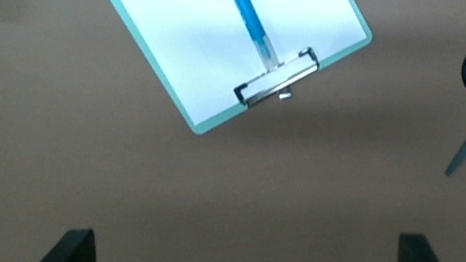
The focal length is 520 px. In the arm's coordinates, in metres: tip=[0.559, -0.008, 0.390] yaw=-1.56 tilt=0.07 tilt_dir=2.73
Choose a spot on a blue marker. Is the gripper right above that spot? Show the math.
Blue marker: at (262, 44)
Going straight down, the gripper lands at: (282, 49)
Gap right in the image ≈ -0.020 m
Gap up in the image ≈ 0.006 m
Image right, in the arm's axes = (cos(yaw), sin(yaw)) = (cos(-1.56), sin(-1.56)) = (0.011, -1.000)
Image up, in the arm's axes = (-sin(yaw), cos(yaw)) = (1.000, 0.011)
Move = gap right × image right + gap up × image up = -0.020 × (0.011, -1.000) + 0.006 × (1.000, 0.011) = (0.006, 0.020) m
Target = tip + move = (0.559, -0.008) + (0.006, 0.020) = (0.565, 0.012) m
Distance to move = √(0.006² + 0.020²) = 0.021 m
Lined up (within 0.02 m)? 0.021 ≥ 0.02, so no
